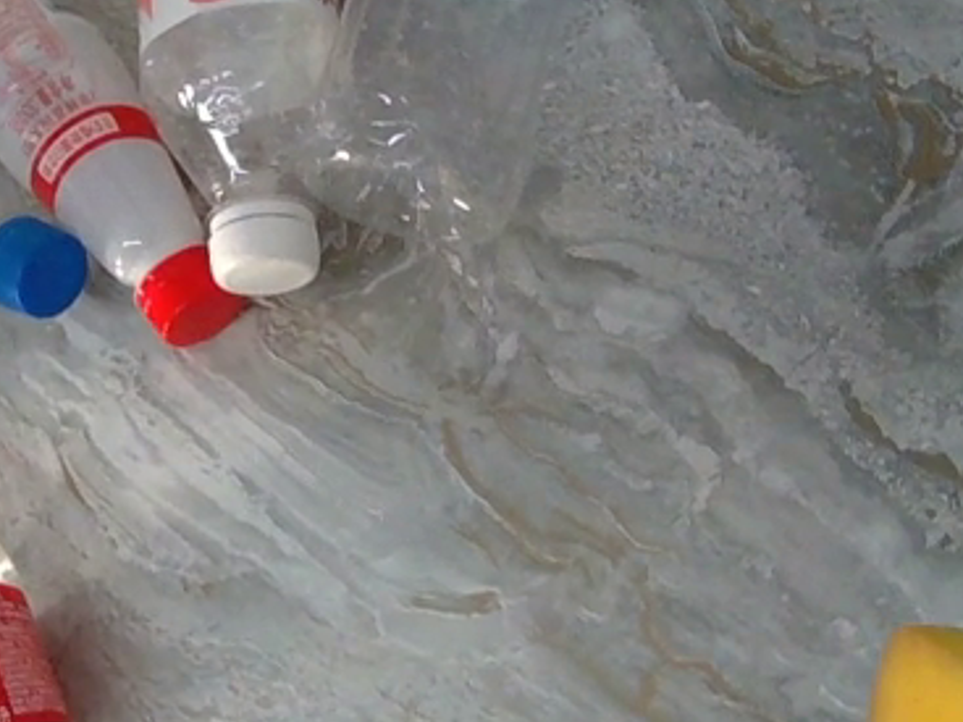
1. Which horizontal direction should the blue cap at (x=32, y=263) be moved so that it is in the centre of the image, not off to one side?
right
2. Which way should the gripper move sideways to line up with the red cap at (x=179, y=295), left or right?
left
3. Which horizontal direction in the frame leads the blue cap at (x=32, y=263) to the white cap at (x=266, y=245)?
right
